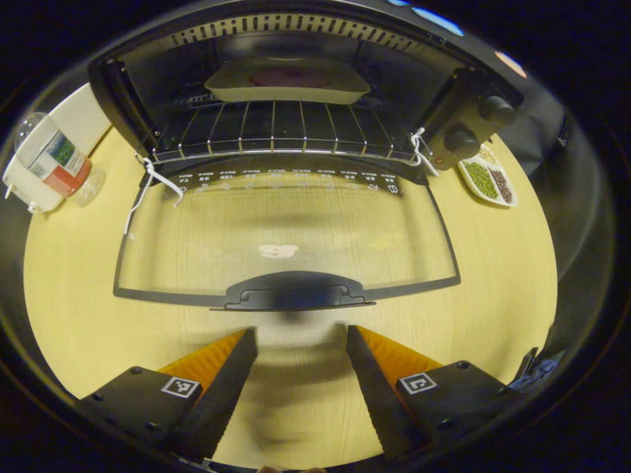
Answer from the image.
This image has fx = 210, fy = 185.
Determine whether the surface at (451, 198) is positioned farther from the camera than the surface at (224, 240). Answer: yes
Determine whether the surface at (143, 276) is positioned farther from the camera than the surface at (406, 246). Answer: no
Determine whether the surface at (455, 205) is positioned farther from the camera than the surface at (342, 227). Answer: yes
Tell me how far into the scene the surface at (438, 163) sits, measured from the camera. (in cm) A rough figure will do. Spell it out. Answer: nineteen centimetres
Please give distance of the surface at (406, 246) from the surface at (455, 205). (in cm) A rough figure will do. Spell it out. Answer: eleven centimetres
